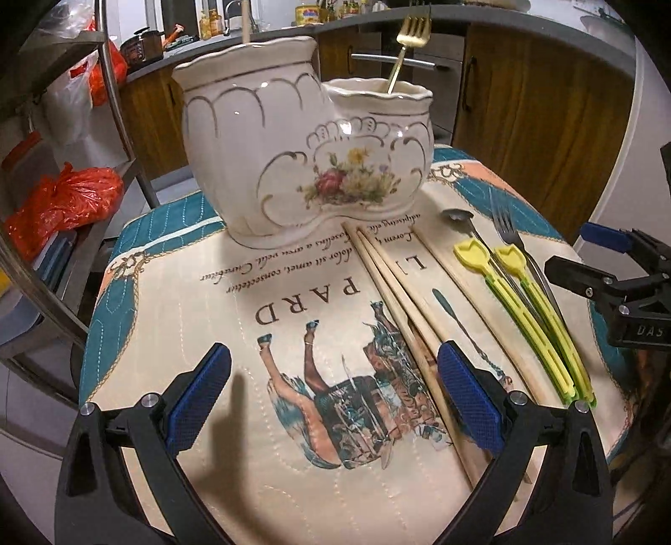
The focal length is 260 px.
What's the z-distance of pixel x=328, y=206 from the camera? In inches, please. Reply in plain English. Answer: 6.8 in from the camera.
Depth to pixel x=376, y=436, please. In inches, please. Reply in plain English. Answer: 3.8 in, roughly.
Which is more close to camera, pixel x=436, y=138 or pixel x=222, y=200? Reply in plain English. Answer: The closer one is pixel x=222, y=200.
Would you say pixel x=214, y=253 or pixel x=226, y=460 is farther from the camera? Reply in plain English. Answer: That would be pixel x=214, y=253.
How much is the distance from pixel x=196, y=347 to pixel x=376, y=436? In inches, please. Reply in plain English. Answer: I'd say 4.1 in.
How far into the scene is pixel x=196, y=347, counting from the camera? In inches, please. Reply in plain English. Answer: It's roughly 5.0 in from the lens.
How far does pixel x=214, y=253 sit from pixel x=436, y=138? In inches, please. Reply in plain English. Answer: Estimated: 27.5 in.
